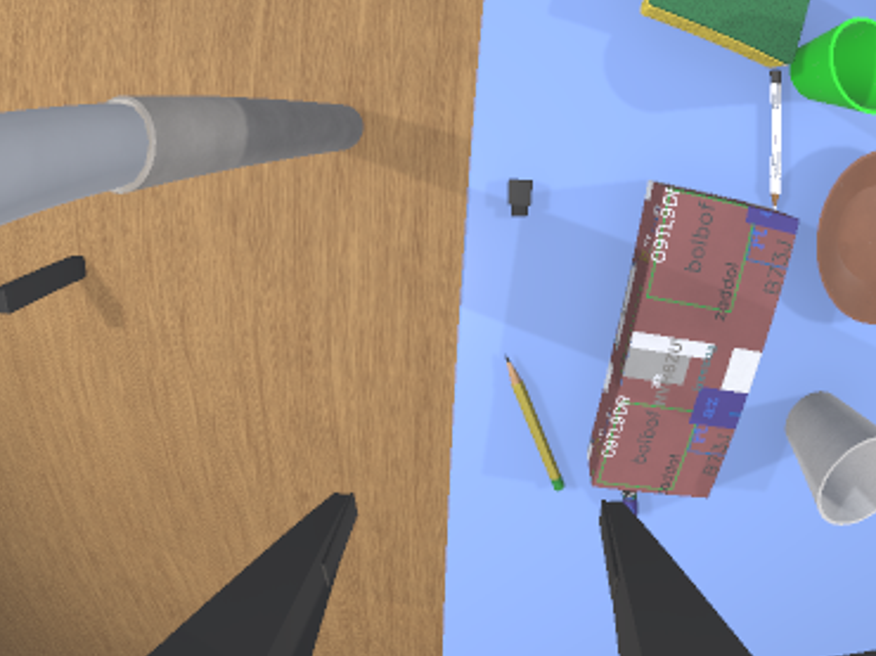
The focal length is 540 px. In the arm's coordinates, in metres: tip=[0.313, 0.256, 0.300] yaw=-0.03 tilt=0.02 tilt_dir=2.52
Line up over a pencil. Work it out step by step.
Pencil: pixel (536, 427)
Spot straight below the gripper: (514, 245)
Gap right in the picture ≈ 0.021 m
Gap up in the picture ≈ -0.155 m
Picture right, in the arm's axes = (cos(yaw), sin(yaw)) = (cos(-0.03), sin(-0.03)) = (1.000, -0.030)
Picture up, in the arm's axes = (-sin(yaw), cos(yaw)) = (0.030, 1.000)
Move = gap right × picture right + gap up × picture up = 0.021 × (1.000, -0.030) + (-0.155) × (0.030, 1.000) = (0.016, -0.156) m
New position = tip + move = (0.313, 0.256) + (0.016, -0.156) = (0.329, 0.100) m
Length of the move = √(0.016² + (-0.156)²) = 0.157 m
Already lined up (within 0.02 m)? 0.157 ≥ 0.02, so no
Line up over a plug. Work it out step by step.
Plug: pixel (519, 197)
Spot straight below the gripper: (514, 245)
Gap right in the picture ≈ 0.005 m
Gap up in the picture ≈ 0.039 m
Picture right, in the arm's axes = (cos(yaw), sin(yaw)) = (cos(-0.03), sin(-0.03)) = (1.000, -0.030)
Picture up, in the arm's axes = (-sin(yaw), cos(yaw)) = (0.030, 1.000)
Move = gap right × picture right + gap up × picture up = 0.005 × (1.000, -0.030) + 0.039 × (0.030, 1.000) = (0.006, 0.039) m
New position = tip + move = (0.313, 0.256) + (0.006, 0.039) = (0.319, 0.295) m
Length of the move = √(0.006² + 0.039²) = 0.039 m
Already lined up (within 0.02 m)? 0.039 ≥ 0.02, so no
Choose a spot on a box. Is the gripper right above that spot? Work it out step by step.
Box: pixel (687, 339)
Spot straight below the gripper: (514, 245)
Gap right in the picture ≈ 0.130 m
Gap up in the picture ≈ -0.054 m
Picture right, in the arm's axes = (cos(yaw), sin(yaw)) = (cos(-0.03), sin(-0.03)) = (1.000, -0.030)
Picture up, in the arm's axes = (-sin(yaw), cos(yaw)) = (0.030, 1.000)
Move = gap right × picture right + gap up × picture up = 0.130 × (1.000, -0.030) + (-0.054) × (0.030, 1.000) = (0.128, -0.058) m
New position = tip + move = (0.313, 0.256) + (0.128, -0.058) = (0.441, 0.198) m
Length of the move = √(0.128² + (-0.058)²) = 0.141 m
Lined up (within 0.02 m)? 0.141 ≥ 0.02, so no
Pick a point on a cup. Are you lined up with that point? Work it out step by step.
Cup: pixel (855, 65)
Spot straight below the gripper: (514, 245)
Gap right in the picture ≈ 0.263 m
Gap up in the picture ≈ 0.164 m
Picture right, in the arm's axes = (cos(yaw), sin(yaw)) = (cos(-0.03), sin(-0.03)) = (1.000, -0.030)
Picture up, in the arm's axes = (-sin(yaw), cos(yaw)) = (0.030, 1.000)
Move = gap right × picture right + gap up × picture up = 0.263 × (1.000, -0.030) + 0.164 × (0.030, 1.000) = (0.268, 0.156) m
New position = tip + move = (0.313, 0.256) + (0.268, 0.156) = (0.581, 0.412) m
Length of the move = √(0.268² + 0.156²) = 0.310 m
Lined up (within 0.02 m)? 0.310 ≥ 0.02, so no
